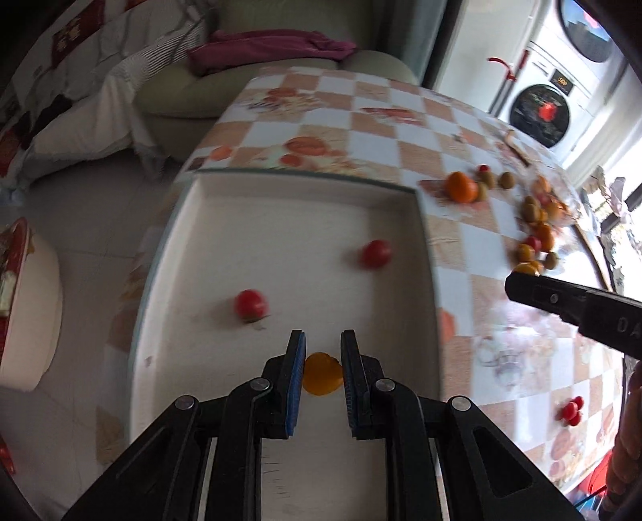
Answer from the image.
- camera-to-white tray near 201,225 distance: 20.8 cm
- camera-to-point 518,275 distance: 11.9 cm
- camera-to-yellow-orange tomato near 322,374 distance: 10.9 cm
